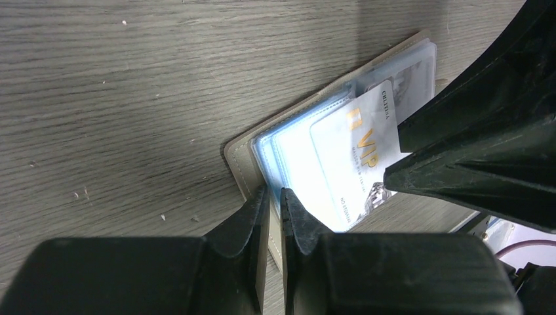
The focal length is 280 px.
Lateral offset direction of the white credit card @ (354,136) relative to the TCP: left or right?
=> right
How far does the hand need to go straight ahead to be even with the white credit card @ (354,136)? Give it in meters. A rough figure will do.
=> 0.03
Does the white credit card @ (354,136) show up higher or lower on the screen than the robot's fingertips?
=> higher
